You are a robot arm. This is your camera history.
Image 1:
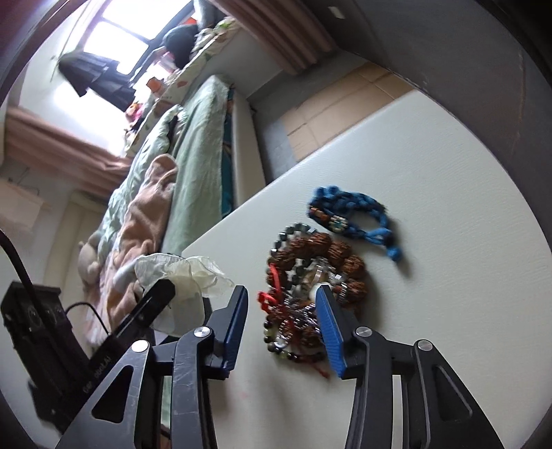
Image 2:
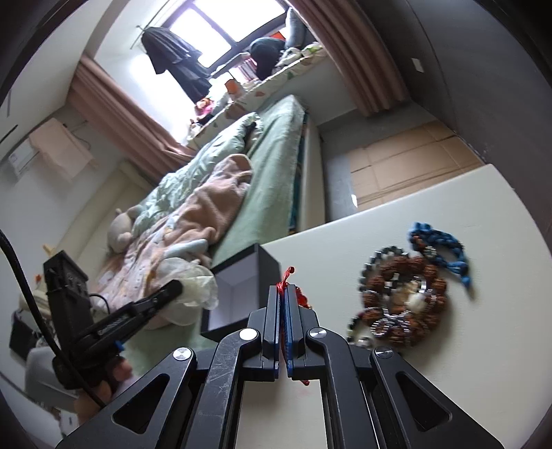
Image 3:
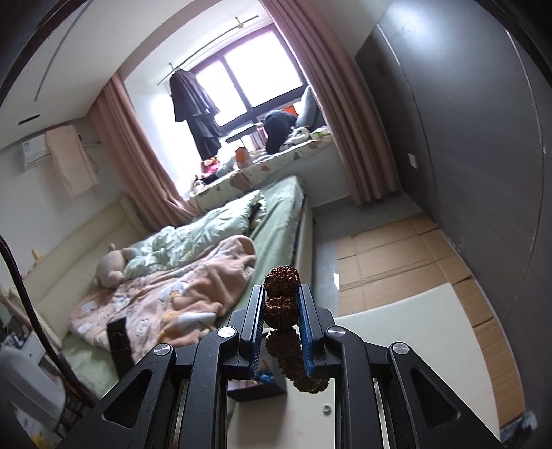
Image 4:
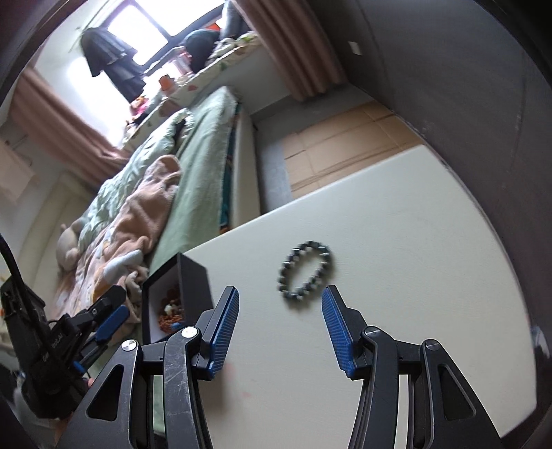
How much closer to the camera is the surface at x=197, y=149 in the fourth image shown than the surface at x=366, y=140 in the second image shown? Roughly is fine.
0.54 m
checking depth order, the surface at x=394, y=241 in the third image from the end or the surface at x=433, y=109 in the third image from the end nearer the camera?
The surface at x=394, y=241 in the third image from the end
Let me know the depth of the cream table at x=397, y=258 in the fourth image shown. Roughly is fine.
~0.18 m
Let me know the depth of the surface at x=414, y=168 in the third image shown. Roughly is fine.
~1.11 m
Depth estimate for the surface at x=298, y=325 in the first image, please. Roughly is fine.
~0.15 m
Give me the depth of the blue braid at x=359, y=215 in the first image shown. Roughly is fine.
~0.17 m
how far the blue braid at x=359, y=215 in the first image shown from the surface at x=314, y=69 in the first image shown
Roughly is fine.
~1.49 m
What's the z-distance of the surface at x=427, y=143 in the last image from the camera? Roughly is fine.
~0.69 m
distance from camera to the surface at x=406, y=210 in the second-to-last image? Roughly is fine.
~1.31 m
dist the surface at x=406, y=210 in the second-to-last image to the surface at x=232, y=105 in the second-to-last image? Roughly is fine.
~2.35 m
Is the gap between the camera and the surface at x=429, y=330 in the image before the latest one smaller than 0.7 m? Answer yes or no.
Yes
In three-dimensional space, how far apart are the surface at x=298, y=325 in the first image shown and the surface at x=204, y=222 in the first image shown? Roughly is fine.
~0.36 m
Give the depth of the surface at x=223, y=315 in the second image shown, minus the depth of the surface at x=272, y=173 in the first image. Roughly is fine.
-0.70 m
